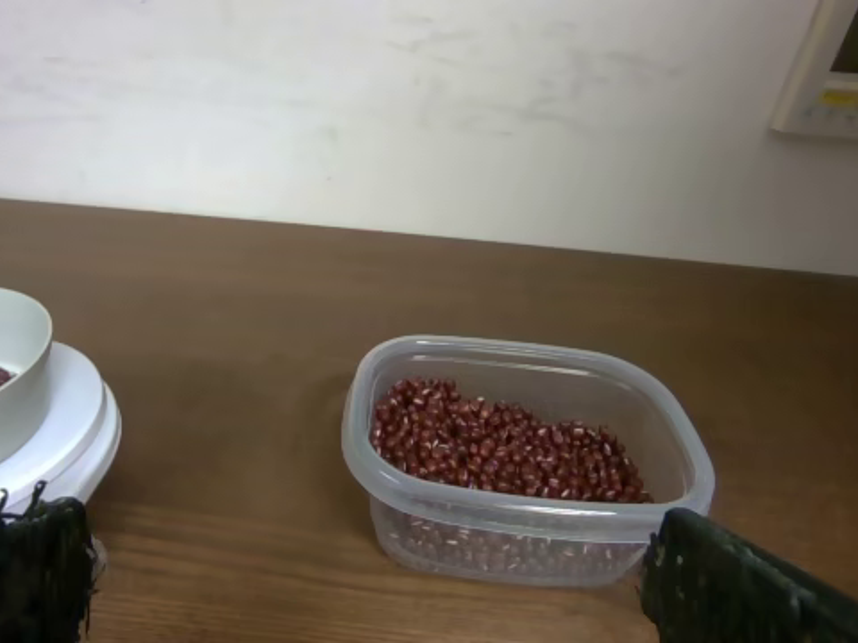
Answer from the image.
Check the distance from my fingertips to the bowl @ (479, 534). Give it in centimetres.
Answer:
16.7
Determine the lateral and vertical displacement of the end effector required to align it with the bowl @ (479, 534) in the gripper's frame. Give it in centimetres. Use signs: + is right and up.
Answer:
4.3, -11.4
